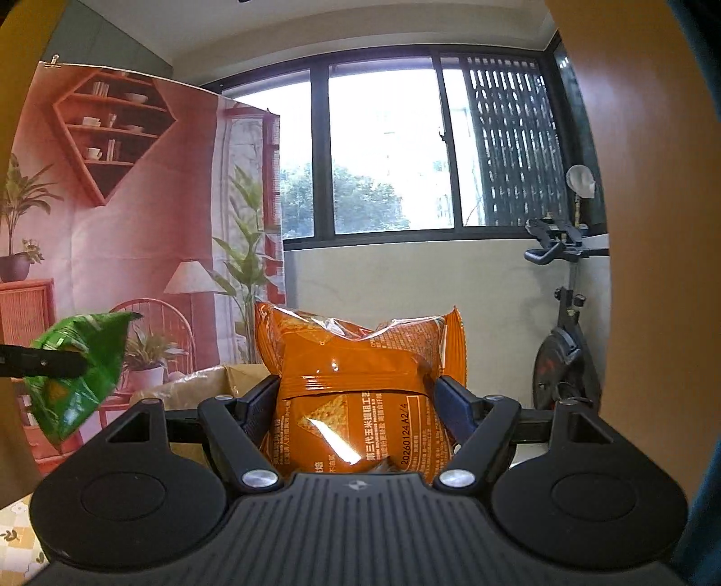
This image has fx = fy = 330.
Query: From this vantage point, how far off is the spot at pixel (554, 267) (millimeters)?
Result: 1536 mm.
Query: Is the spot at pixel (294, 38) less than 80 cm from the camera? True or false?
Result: False.
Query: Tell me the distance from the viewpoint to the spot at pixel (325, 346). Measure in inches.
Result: 5.2 in.
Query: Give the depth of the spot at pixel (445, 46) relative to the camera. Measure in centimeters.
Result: 165.9 cm.
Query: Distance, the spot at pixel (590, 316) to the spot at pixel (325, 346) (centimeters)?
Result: 162.3 cm.
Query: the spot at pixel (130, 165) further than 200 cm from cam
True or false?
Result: False.
